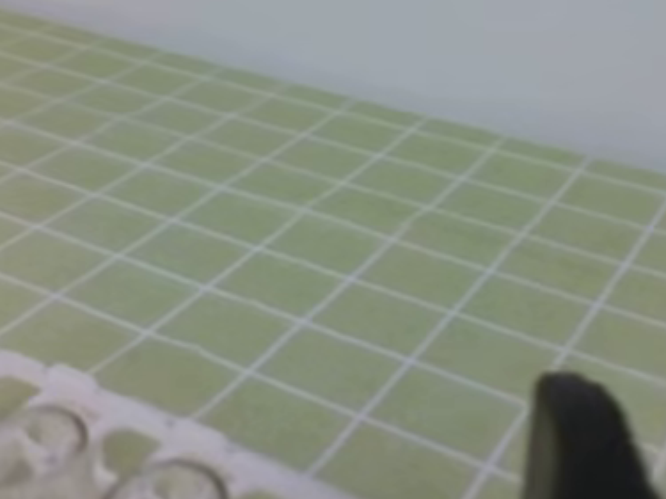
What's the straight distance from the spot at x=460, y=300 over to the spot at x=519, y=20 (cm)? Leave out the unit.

20.0

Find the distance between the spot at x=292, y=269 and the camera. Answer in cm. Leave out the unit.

46.8

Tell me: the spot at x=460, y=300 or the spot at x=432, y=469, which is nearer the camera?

spot at x=432, y=469

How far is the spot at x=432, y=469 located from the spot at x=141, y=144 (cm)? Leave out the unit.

28.2

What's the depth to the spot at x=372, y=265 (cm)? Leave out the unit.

47.5

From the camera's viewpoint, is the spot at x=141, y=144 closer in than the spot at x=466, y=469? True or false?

false

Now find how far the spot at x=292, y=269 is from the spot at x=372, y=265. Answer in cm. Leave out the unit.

3.6

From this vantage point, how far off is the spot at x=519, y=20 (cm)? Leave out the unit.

58.8

